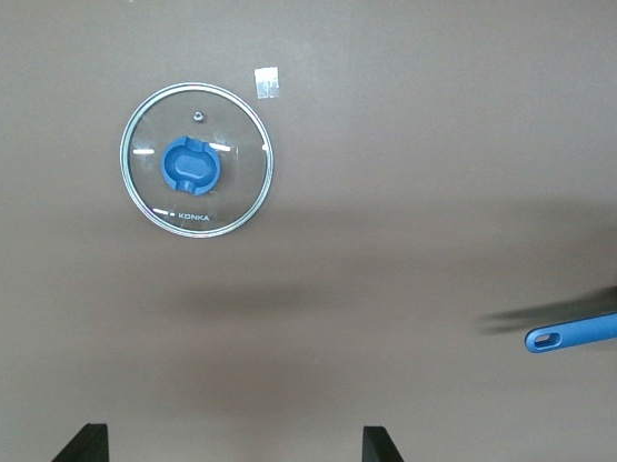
Query: What does the lid measure across?
Result: Something like 17.0 centimetres.
Query: Calculate the distance from the lid at pixel [196, 159] to the handle at pixel [571, 334].
Result: They're about 45.6 centimetres apart.
Query: please estimate depth for the handle
Result: Roughly 47.6 centimetres.
